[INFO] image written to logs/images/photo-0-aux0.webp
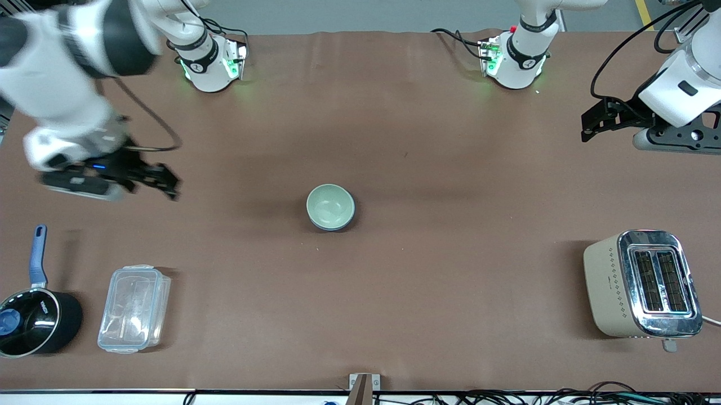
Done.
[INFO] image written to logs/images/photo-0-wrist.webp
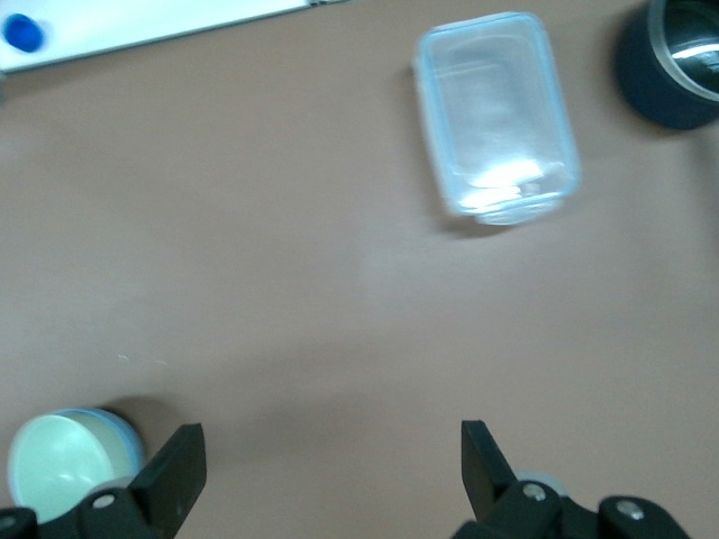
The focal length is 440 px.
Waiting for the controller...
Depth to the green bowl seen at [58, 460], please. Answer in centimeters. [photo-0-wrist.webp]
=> 45.7
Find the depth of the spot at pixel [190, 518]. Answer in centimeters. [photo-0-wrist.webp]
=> 51.1
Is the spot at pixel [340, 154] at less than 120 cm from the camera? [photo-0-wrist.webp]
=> yes
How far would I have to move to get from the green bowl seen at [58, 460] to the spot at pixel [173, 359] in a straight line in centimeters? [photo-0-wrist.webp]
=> 14.8
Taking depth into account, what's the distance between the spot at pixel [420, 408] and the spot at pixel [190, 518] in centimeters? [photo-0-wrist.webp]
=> 30.3
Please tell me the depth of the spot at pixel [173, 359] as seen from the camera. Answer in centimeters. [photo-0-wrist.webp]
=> 51.8
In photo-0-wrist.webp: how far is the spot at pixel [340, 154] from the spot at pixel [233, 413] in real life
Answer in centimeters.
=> 33.4
